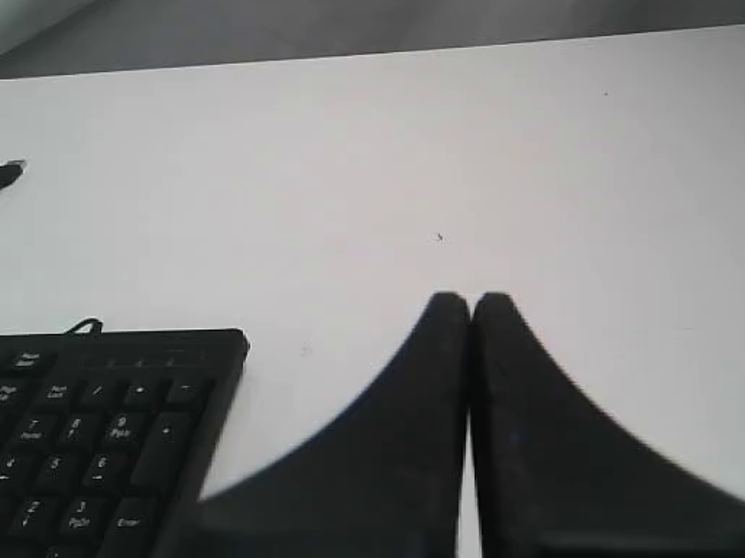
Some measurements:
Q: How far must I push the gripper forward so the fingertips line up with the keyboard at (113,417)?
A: 0.140 metres
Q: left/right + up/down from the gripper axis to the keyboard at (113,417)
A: left 0.141 metres, then down 0.117 metres
